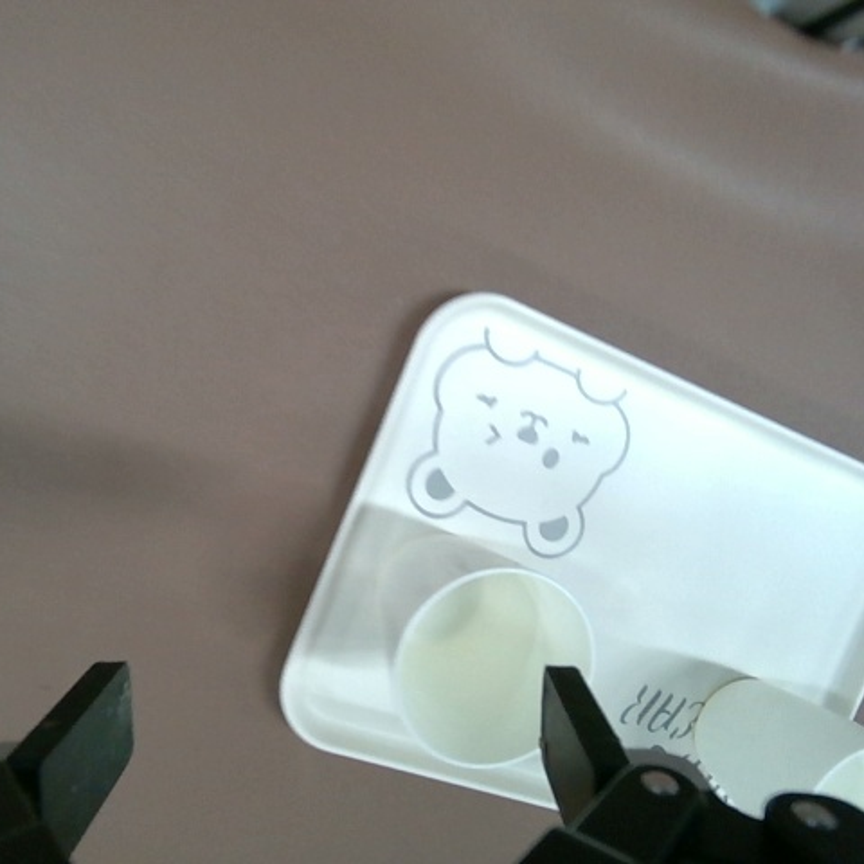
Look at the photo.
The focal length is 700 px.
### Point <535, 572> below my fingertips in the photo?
No.

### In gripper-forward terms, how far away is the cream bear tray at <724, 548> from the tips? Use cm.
That'd be 19.1 centimeters.

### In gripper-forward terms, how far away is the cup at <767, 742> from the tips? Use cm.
That'd be 15.5 centimeters.

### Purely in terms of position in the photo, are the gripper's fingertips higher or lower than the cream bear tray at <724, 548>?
The gripper's fingertips are lower in the photo.

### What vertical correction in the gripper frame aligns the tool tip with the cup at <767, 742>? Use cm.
Move the gripper 9.4 centimeters down.

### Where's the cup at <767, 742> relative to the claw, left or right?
I'd say right.

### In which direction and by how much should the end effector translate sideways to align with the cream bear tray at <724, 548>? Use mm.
186 millimeters right or so.

